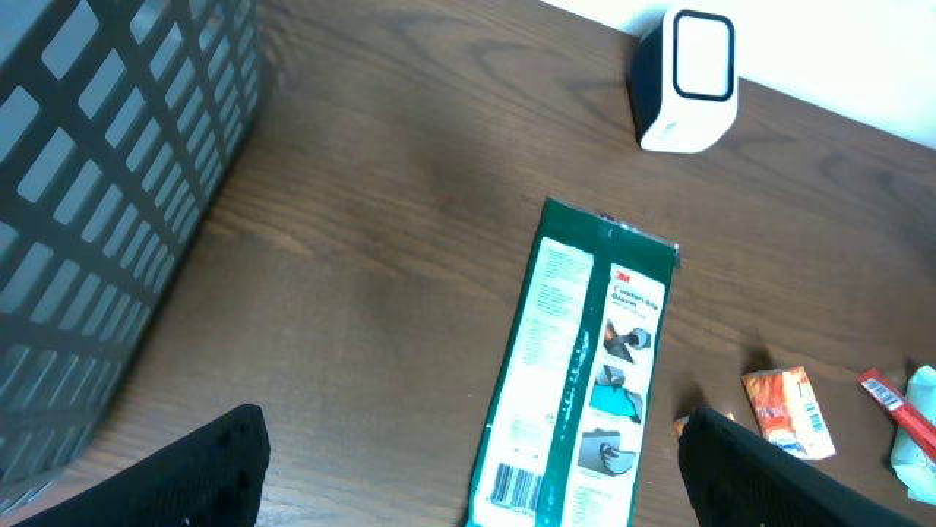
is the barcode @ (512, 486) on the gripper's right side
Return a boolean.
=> true
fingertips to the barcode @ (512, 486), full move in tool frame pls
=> right 3.1 centimeters, down 24.0 centimeters, forward 18.1 centimeters
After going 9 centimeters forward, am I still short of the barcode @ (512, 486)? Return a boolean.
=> true
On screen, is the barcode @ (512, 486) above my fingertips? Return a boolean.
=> false
